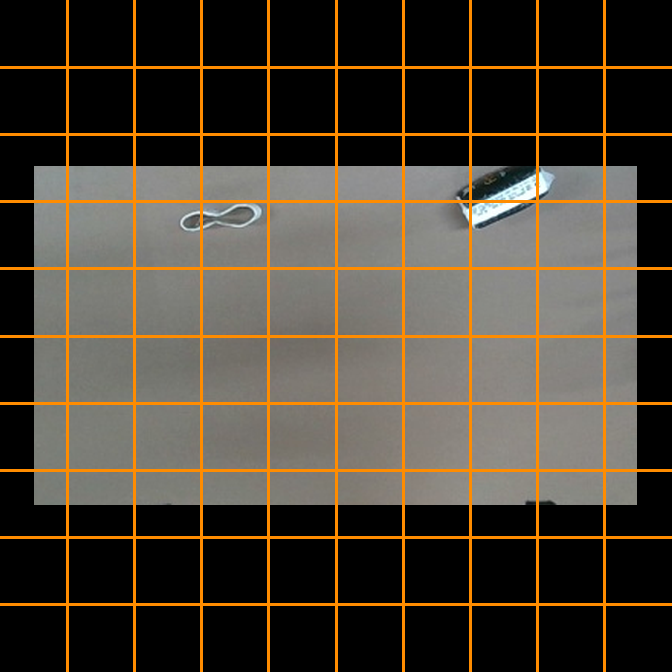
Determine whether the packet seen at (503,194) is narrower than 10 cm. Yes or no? Yes.
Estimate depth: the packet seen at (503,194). Approx. 52.2 cm.
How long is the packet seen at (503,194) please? Approx. 8.2 cm.
